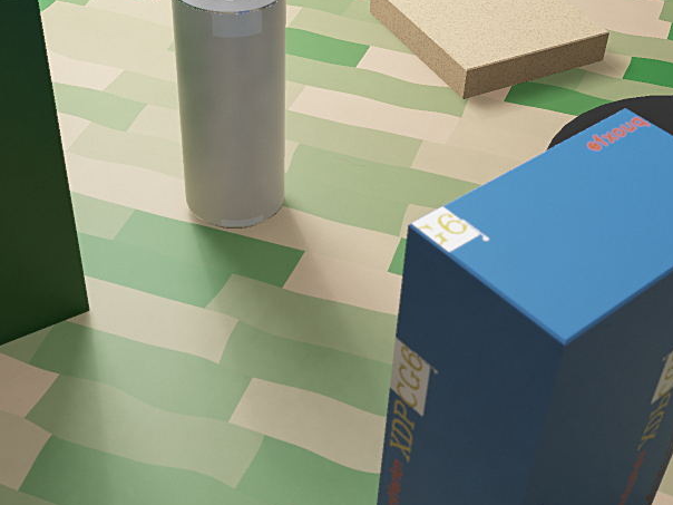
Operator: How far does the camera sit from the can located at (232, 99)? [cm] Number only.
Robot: 49.7
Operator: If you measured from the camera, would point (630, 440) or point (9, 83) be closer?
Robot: point (630, 440)
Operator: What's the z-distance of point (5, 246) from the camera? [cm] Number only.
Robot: 45.6
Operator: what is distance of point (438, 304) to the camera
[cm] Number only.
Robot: 30.2
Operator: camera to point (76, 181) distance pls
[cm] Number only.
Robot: 58.0
